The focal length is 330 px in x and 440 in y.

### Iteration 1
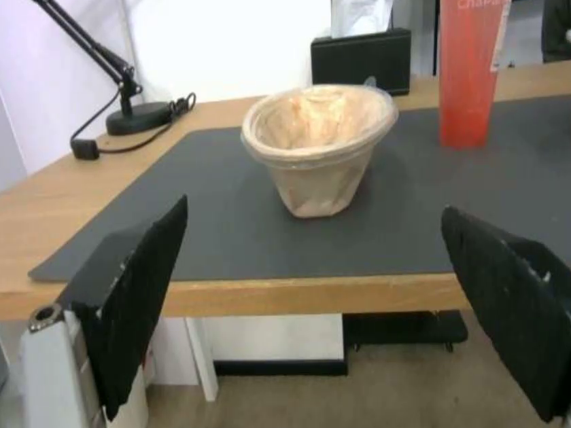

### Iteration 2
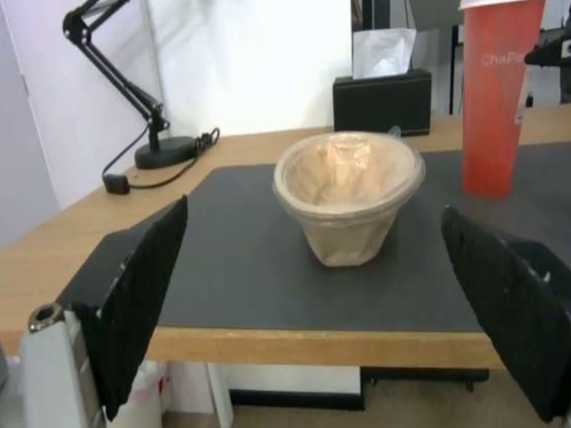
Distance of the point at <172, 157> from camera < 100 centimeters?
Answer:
yes
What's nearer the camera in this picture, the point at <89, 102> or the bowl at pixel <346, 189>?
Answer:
bowl at pixel <346, 189>
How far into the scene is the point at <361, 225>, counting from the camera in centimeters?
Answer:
29.1
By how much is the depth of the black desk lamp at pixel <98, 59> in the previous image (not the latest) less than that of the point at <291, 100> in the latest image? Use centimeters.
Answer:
17.5
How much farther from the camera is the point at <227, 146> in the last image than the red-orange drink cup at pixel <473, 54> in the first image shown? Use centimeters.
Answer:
45.6
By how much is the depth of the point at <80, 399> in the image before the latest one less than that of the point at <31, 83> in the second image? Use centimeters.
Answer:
89.3
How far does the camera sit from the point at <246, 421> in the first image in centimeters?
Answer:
109.5
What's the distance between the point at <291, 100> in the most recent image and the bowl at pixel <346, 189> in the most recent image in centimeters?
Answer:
51.2
